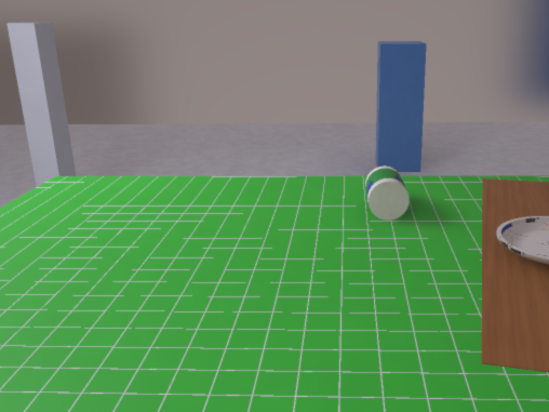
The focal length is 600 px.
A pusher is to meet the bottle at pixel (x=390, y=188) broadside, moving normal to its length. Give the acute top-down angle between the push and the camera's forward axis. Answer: approx. 85°
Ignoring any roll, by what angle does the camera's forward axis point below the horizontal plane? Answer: approx. 18°
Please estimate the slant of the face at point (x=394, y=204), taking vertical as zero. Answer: approx. 0°
